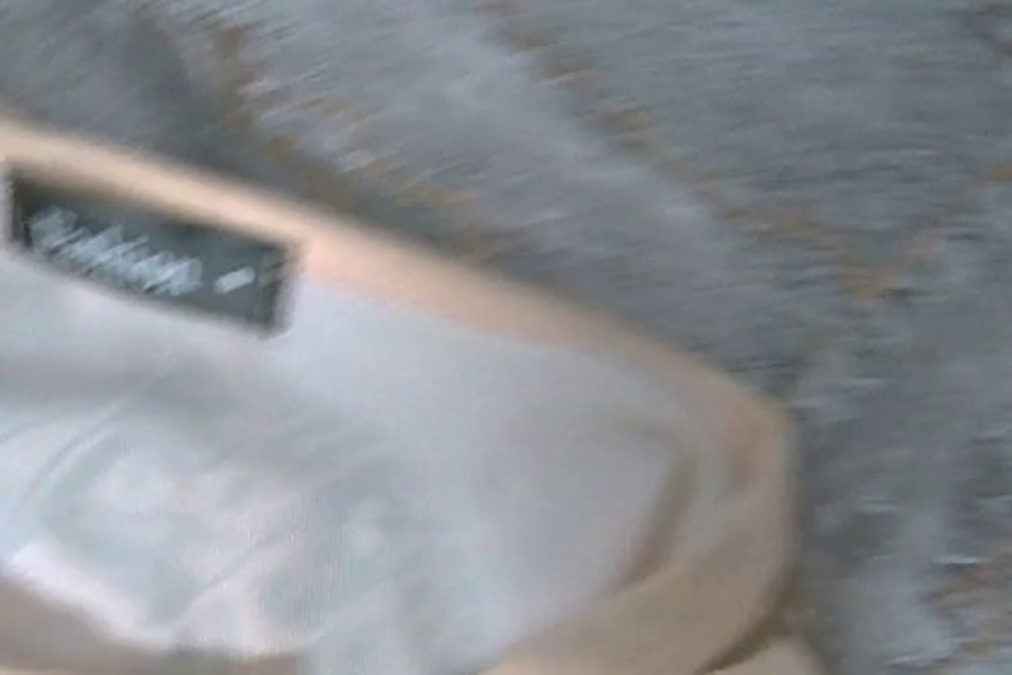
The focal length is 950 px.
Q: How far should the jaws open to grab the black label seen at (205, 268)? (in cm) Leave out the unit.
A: 1.4
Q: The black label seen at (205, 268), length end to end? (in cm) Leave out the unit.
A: 4.8
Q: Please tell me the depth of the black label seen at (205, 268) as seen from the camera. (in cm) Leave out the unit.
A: 15.2
